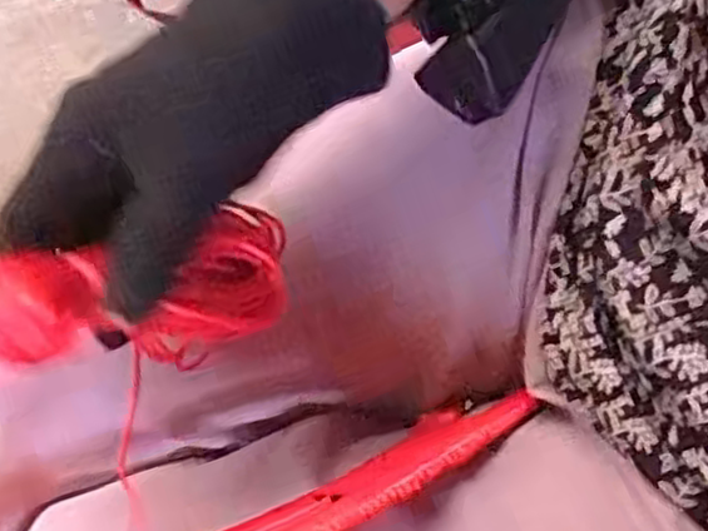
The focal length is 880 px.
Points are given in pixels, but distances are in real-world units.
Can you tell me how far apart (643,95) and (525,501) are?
16.3 centimetres

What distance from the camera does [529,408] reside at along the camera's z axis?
15.14 inches

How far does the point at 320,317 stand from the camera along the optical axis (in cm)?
39.2

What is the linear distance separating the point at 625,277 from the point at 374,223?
0.119 meters

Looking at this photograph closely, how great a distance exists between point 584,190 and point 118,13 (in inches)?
29.79

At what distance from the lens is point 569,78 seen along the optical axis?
374mm

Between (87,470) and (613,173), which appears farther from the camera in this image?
(87,470)

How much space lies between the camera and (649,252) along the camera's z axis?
1.011 feet

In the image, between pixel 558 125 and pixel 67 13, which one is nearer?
pixel 558 125

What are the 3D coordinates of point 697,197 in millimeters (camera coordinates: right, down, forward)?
(107, -21, 277)

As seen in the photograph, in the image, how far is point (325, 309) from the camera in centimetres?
39.1

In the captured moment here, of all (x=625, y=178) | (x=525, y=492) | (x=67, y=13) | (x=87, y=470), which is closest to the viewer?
(x=625, y=178)

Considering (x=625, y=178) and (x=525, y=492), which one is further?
(x=525, y=492)

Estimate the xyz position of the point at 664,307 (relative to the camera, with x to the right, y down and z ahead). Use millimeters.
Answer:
(104, 14, 298)

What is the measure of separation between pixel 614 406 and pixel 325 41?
166mm

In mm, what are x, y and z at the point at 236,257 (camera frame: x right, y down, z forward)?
(-44, -3, 330)

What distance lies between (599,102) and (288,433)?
0.202 m

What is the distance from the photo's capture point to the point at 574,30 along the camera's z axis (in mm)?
375

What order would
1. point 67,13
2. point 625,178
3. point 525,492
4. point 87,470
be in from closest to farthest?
point 625,178
point 525,492
point 87,470
point 67,13

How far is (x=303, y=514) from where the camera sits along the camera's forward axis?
0.343m

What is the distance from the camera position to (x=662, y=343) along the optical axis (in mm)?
294

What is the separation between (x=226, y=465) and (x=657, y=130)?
0.235m

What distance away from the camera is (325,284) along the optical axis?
15.33 inches
